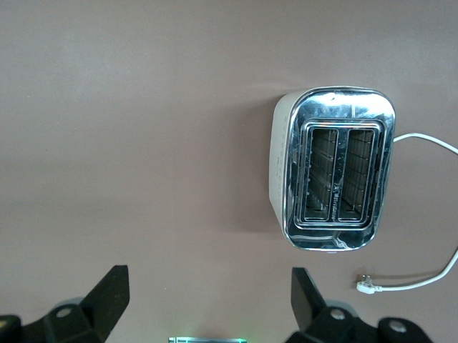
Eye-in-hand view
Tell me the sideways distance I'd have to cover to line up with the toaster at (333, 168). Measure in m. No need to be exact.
Right: 0.16 metres

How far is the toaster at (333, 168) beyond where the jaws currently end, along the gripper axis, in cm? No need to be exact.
24 centimetres

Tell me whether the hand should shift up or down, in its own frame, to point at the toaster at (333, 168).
Up

